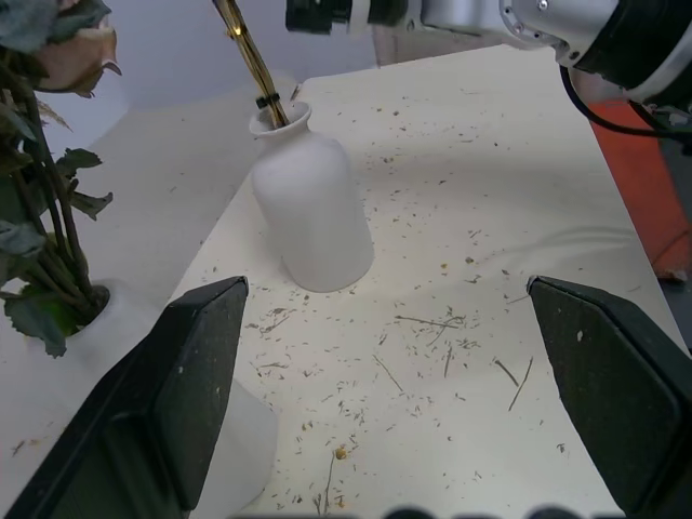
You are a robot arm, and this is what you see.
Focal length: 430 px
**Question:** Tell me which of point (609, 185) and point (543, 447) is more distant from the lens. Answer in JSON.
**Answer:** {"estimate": "point (609, 185)"}

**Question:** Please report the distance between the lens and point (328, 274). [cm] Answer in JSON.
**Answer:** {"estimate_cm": 33.1}

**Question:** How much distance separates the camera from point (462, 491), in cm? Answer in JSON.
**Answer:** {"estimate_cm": 21.7}

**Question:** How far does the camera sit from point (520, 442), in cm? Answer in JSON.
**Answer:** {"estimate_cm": 22.7}

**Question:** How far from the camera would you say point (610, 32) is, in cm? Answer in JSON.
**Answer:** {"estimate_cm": 22.8}

